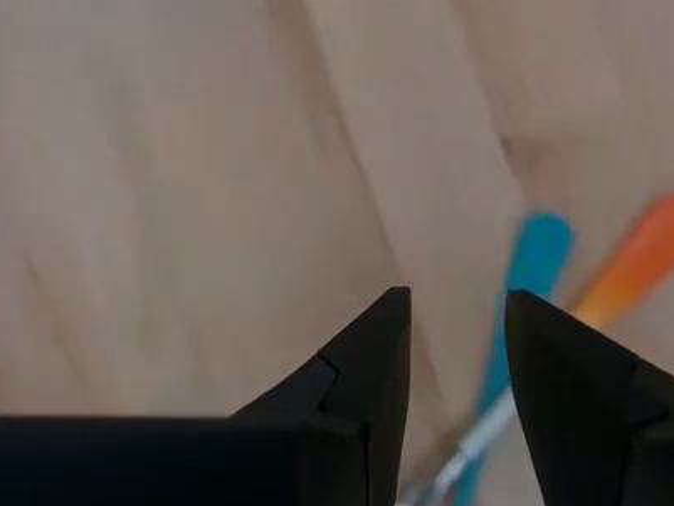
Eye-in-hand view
[request] Numbering them 1 and 2 from the left in this photo, which gets number 1, the blue-handled utensil @ x=542, y=253 or the orange-handled utensil @ x=647, y=259?
[reply] The blue-handled utensil.
[request] If the blue-handled utensil @ x=542, y=253 and the orange-handled utensil @ x=647, y=259 were swept rightward together in the camera's view, which of the orange-handled utensil @ x=647, y=259 or the blue-handled utensil @ x=542, y=253 would be at the back, liable to be bumped from behind?
[reply] The blue-handled utensil.
